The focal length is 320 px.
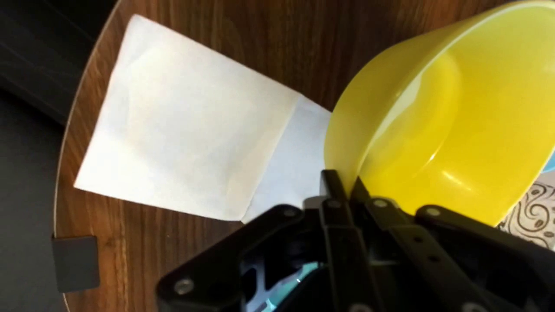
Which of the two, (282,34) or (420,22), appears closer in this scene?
(282,34)

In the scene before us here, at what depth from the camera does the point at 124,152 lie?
219 millimetres

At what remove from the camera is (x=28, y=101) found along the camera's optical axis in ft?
3.44

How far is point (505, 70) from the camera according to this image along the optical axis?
20.5 cm

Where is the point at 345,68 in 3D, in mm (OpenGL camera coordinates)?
(52, 71, -254)

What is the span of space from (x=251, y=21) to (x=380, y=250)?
0.17 meters

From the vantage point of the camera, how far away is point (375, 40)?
0.25m

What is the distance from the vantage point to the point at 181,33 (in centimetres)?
20.2

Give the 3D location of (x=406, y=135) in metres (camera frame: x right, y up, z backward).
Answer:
(0.099, 0.017, -0.251)

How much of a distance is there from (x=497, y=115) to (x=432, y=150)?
51 mm

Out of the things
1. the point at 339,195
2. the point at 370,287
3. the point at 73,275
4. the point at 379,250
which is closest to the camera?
the point at 370,287

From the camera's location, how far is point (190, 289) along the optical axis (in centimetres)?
8.3

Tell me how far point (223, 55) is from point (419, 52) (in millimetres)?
129

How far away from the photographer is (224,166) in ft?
0.82

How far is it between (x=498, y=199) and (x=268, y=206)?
0.18 meters

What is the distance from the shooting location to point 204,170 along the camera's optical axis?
0.810 feet

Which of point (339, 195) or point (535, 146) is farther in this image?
point (535, 146)
